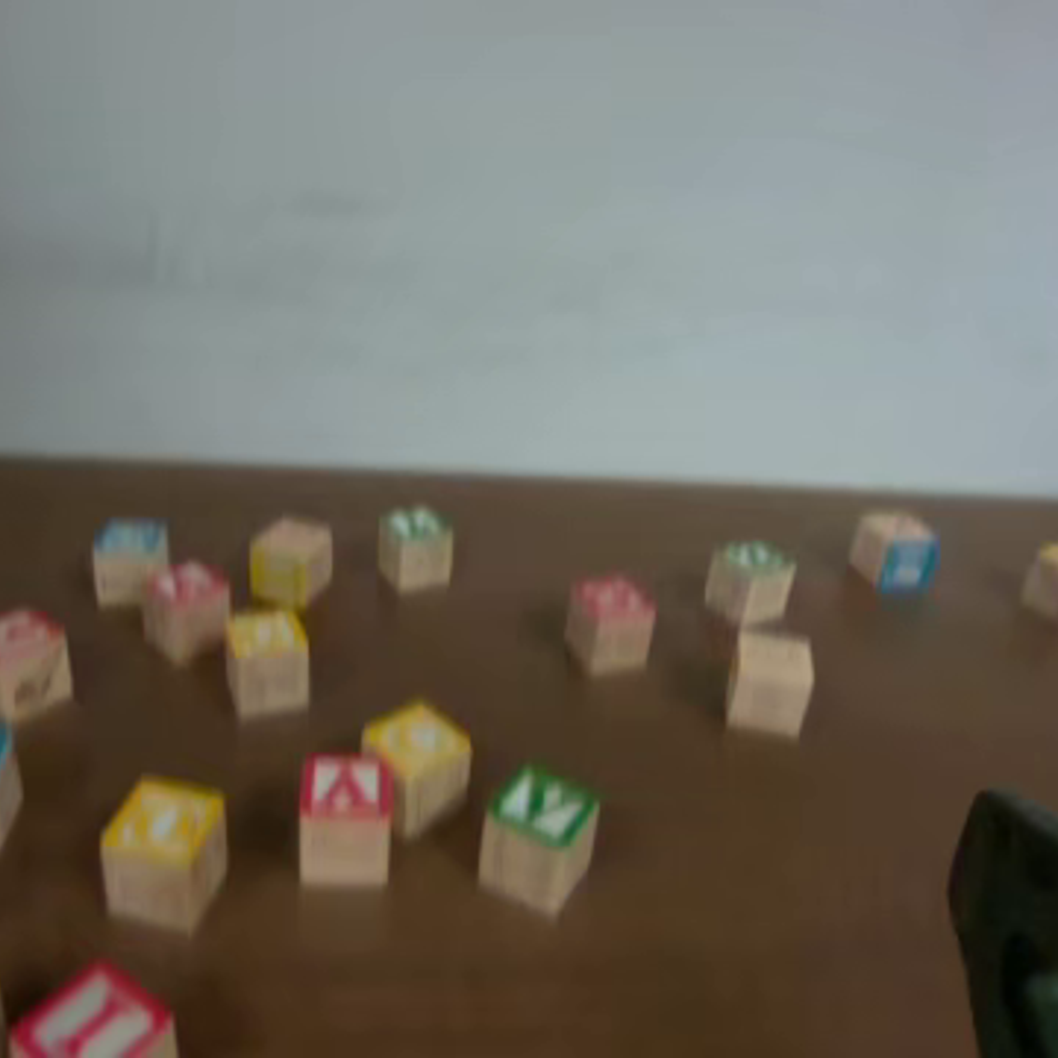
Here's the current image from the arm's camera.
Does the red-faced cube at pixel (609,606) measure wider than 0.73 in across?

yes

Quick one: is the yellow-faced cube at pixel (166,836) under 0.71 in wide?

no

